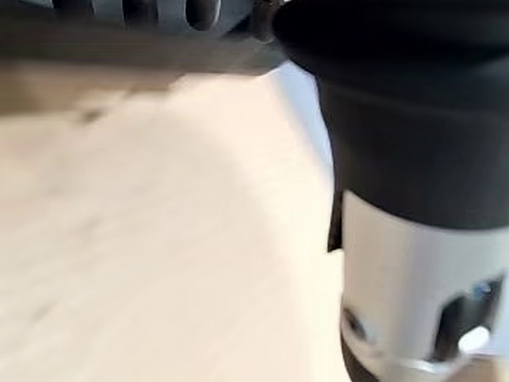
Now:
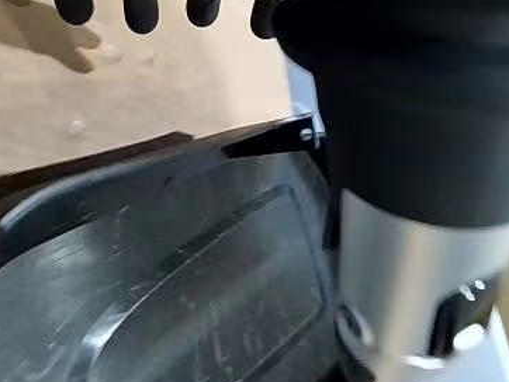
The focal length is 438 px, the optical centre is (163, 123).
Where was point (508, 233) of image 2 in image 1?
on the gripper
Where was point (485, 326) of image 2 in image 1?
on the gripper
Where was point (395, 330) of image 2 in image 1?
on the gripper
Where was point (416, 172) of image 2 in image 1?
on the gripper
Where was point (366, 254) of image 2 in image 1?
on the gripper
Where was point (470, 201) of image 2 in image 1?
on the gripper
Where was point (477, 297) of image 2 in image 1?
on the gripper
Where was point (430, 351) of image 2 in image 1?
on the gripper
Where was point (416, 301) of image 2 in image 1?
on the gripper
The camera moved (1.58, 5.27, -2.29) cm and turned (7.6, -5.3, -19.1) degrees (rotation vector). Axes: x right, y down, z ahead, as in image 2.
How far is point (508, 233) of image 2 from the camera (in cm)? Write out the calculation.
Match in image 1: it moves with the camera, so can't triangulate
Depth ≈ 6.2 cm
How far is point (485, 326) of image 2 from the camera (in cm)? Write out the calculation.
Match in image 1: it moves with the camera, so can't triangulate
Depth ≈ 7.2 cm
